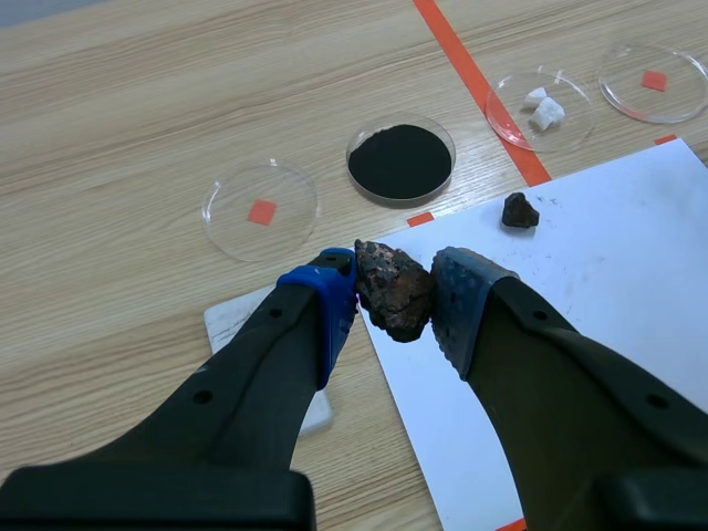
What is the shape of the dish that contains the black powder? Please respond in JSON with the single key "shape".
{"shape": "round"}

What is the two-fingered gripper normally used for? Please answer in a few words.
Grasping and holding objects

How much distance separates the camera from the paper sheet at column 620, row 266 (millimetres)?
Estimated at 311 mm.

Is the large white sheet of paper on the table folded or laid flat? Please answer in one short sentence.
The large white sheet of paper is laid flat.

